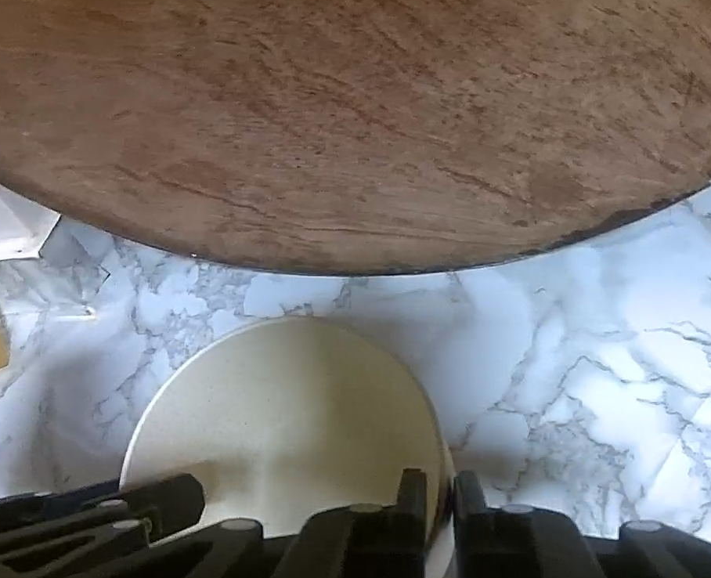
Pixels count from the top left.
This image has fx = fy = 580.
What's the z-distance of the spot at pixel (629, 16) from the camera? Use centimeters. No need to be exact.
about 14cm
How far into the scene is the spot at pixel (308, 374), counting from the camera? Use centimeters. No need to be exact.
about 19cm
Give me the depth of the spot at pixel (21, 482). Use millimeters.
about 271mm
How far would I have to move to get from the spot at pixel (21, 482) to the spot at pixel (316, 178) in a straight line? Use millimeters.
about 229mm
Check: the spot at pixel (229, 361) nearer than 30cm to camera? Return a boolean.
true
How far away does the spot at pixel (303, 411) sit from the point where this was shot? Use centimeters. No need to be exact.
about 19cm
